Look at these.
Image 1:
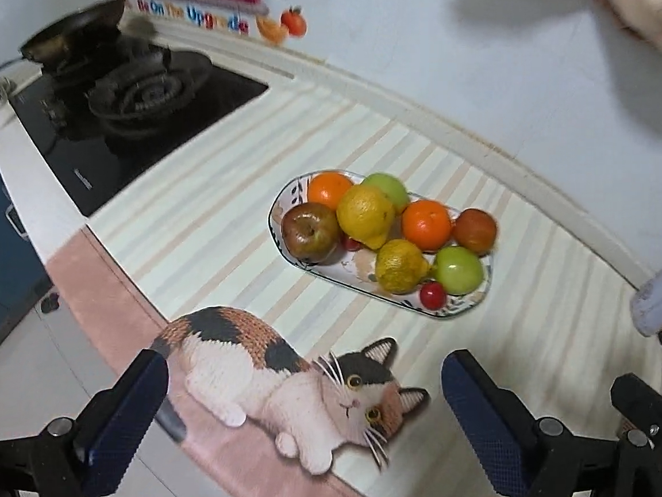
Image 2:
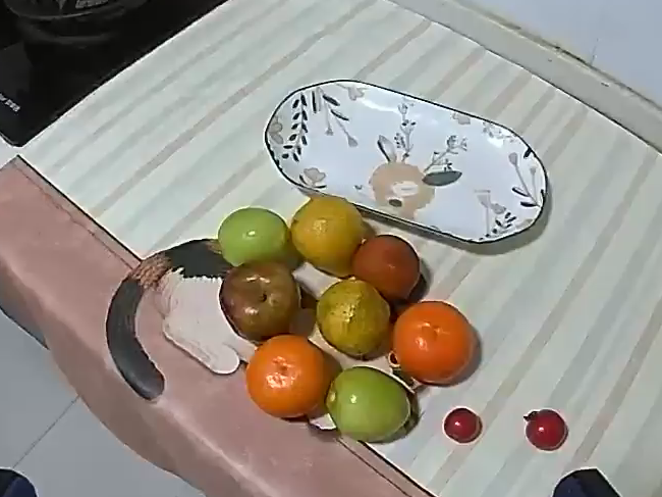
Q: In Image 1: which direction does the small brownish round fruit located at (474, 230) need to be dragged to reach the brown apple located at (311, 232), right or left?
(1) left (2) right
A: (1) left
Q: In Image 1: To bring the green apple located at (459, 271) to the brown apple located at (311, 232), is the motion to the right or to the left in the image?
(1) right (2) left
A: (2) left
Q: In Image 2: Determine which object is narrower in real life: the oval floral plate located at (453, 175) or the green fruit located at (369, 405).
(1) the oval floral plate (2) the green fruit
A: (2) the green fruit
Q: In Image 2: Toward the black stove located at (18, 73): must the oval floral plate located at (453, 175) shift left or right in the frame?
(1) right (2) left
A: (2) left
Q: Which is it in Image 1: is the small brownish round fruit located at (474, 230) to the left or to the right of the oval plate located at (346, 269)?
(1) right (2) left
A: (1) right
